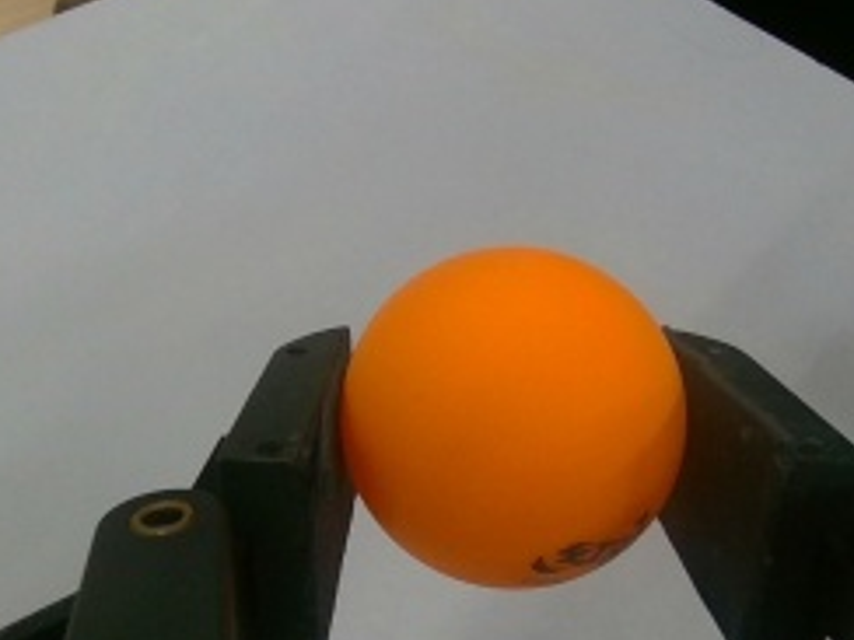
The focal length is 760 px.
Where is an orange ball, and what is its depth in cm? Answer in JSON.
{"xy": [512, 396], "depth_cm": 7.9}
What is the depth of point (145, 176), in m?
0.284
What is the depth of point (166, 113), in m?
0.303
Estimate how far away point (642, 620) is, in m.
0.224
